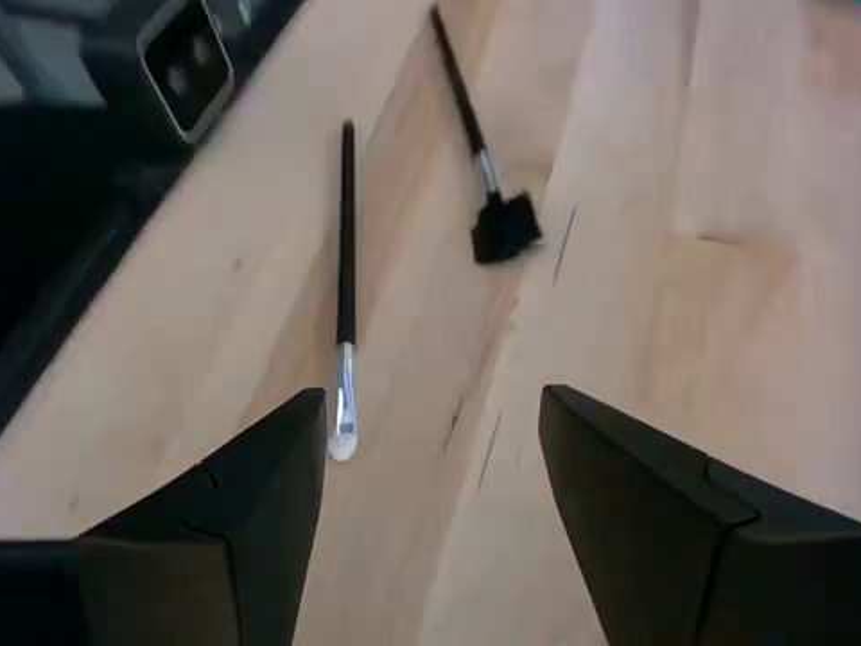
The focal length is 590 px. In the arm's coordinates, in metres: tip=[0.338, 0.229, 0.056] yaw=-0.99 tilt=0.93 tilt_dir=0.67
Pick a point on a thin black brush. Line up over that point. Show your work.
Thin black brush: at (504, 234)
Where the gripper would land: (457, 510)
Offset right in the picture ~ 0.021 m
Offset up in the picture ~ 0.093 m
Picture right, in the arm's axes = (cos(yaw), sin(yaw)) = (cos(-0.99), sin(-0.99)) = (0.549, -0.836)
Picture up, in the arm's axes = (-sin(yaw), cos(yaw)) = (0.836, 0.549)
Move = offset right * picture right + offset up * picture up = 0.021 * (0.549, -0.836) + 0.093 * (0.836, 0.549) = (0.089, 0.034) m
Target = tip + move = (0.338, 0.229) + (0.089, 0.034) = (0.427, 0.263) m
Distance to move = sqrt(0.089**2 + 0.034**2) = 0.095 m
Lined up before moving (within 0.02 m)? 0.095 >= 0.02, so no
